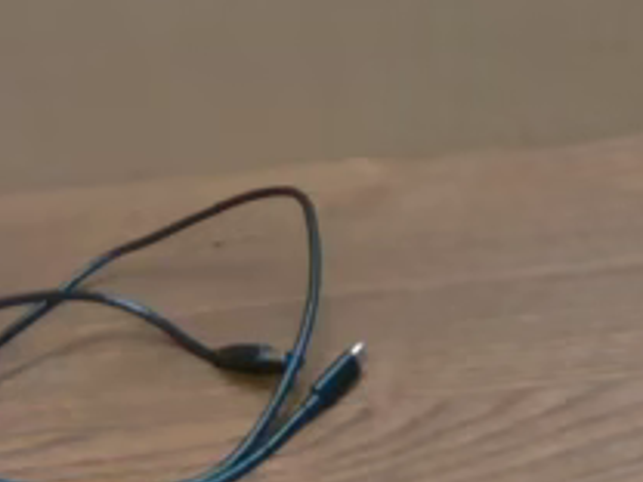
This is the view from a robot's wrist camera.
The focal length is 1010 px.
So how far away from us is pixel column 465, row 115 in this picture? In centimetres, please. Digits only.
60.8
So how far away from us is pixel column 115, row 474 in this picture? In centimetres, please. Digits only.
40.4
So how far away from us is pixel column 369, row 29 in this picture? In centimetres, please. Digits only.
59.2
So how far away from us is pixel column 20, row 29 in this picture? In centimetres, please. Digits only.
62.5
